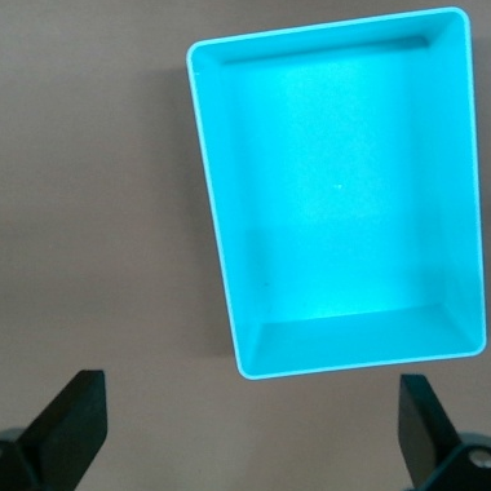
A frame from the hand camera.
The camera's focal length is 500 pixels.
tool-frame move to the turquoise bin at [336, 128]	Right 6 centimetres, then up 9 centimetres, then forward 39 centimetres.
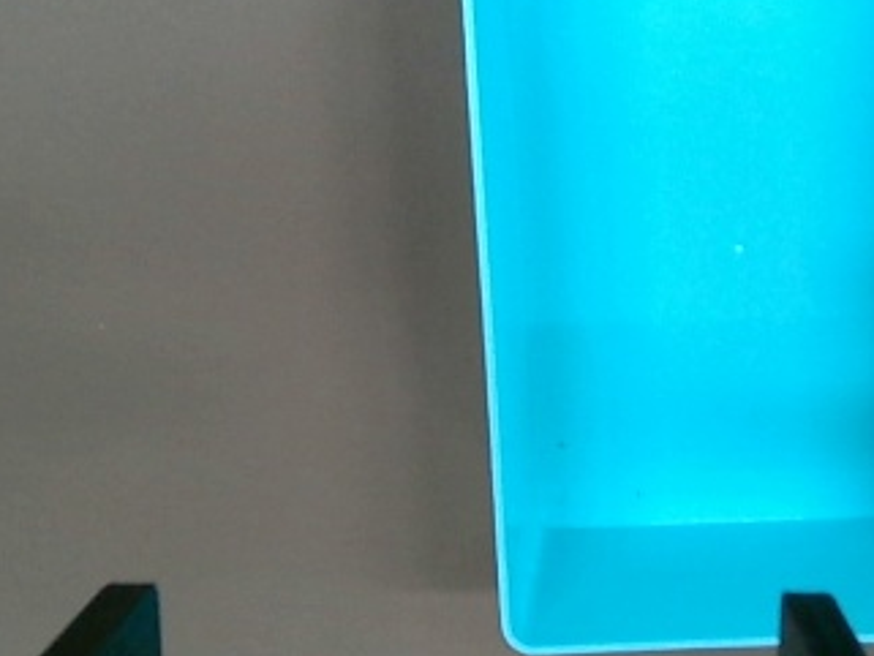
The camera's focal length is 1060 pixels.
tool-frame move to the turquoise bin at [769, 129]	Right 13 centimetres, then up 7 centimetres, then forward 37 centimetres.
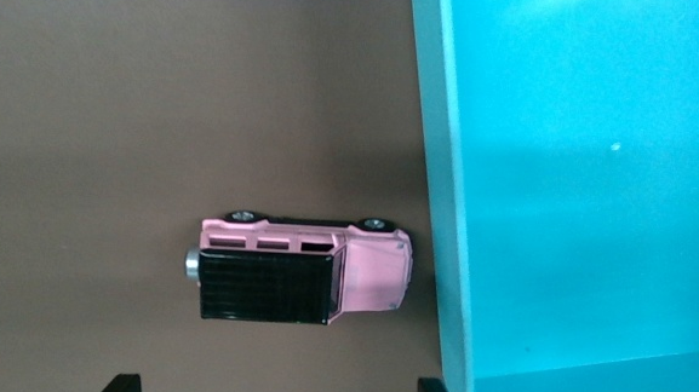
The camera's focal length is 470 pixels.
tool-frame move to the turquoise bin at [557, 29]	Right 15 centimetres, then up 15 centimetres, then forward 11 centimetres.
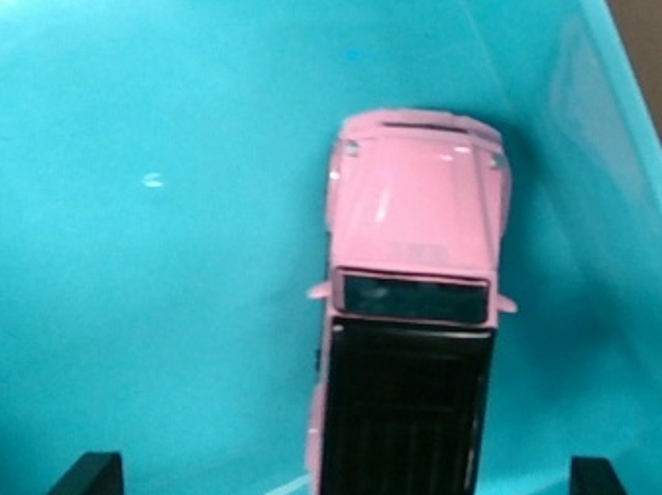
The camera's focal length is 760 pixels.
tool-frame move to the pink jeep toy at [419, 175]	Right 2 centimetres, then up 6 centimetres, then forward 5 centimetres.
